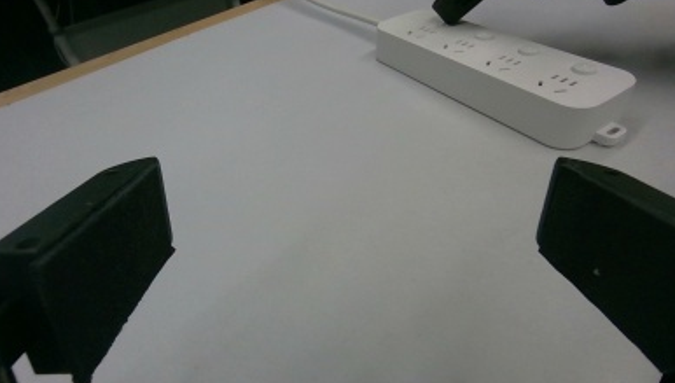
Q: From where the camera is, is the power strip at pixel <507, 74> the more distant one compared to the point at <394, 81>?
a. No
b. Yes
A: a.
